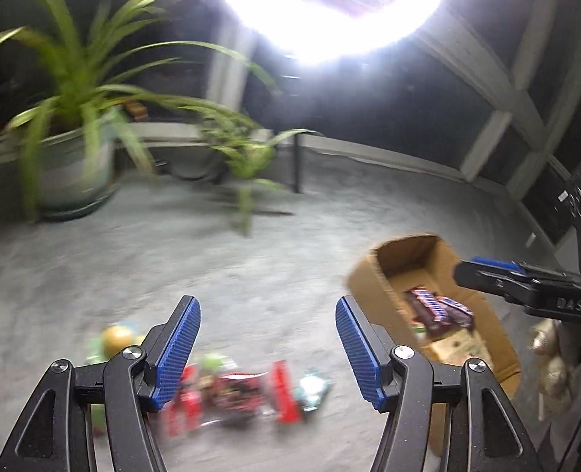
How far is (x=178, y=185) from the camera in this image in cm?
34.5

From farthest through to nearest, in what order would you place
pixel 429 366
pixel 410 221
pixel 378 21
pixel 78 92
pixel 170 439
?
pixel 410 221, pixel 378 21, pixel 78 92, pixel 170 439, pixel 429 366

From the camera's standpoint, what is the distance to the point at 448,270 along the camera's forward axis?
1.129 ft

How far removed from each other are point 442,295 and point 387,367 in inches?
13.74

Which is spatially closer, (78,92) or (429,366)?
(429,366)

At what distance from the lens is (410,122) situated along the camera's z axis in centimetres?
60.4

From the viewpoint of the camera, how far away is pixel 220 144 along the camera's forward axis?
276mm

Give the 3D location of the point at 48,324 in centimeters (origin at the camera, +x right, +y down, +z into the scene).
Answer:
(-22.3, 8.6, 16.0)

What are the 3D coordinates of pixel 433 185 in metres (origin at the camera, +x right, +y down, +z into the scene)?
(0.402, -0.137, 0.659)

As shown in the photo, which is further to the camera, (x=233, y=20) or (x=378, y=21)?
(x=233, y=20)

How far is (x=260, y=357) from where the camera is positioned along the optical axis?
22.5cm

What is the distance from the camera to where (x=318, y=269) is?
1.058 ft

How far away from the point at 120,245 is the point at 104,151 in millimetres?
117

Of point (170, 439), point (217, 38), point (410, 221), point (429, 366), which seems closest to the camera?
point (429, 366)

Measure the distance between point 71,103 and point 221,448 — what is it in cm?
35.8

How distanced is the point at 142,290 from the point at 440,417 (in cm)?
32.2

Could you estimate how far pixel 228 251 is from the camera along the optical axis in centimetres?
29.6

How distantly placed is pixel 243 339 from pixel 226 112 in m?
0.246

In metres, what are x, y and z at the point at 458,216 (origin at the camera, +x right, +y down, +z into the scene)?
(0.439, -0.047, 0.590)

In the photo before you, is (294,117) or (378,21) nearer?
(378,21)

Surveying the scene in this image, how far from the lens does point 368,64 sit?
0.448 m

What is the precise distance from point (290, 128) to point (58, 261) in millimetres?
334

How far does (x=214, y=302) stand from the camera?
0.248 metres
